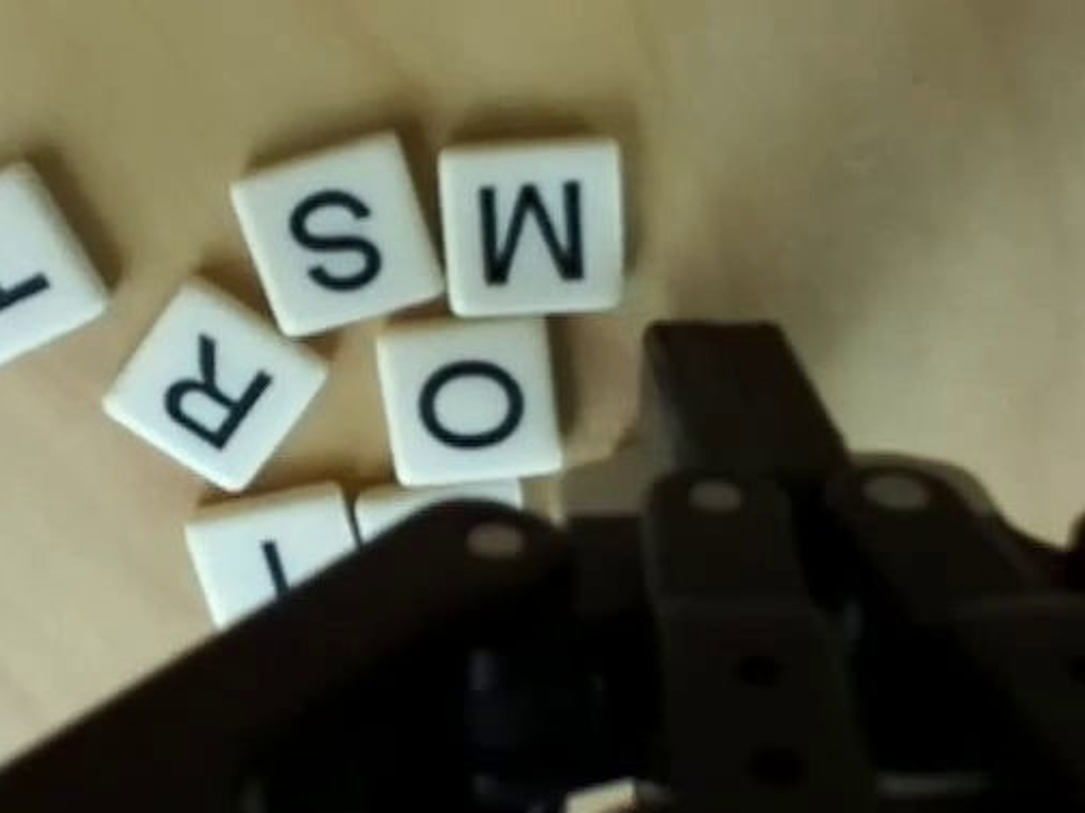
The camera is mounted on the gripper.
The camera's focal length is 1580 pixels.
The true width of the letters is 19 millimeters.
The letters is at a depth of 171 millimeters.
